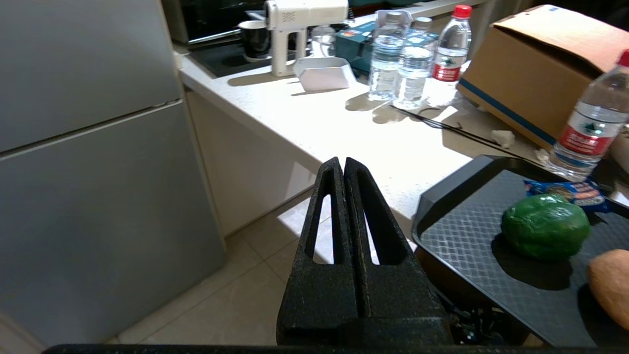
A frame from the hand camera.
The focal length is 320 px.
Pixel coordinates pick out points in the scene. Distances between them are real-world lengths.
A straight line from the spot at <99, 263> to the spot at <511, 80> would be 1170 mm long.
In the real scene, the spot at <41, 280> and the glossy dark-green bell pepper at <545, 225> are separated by 1162 mm, point to point.
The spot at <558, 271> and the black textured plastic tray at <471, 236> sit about 109 mm from each other.
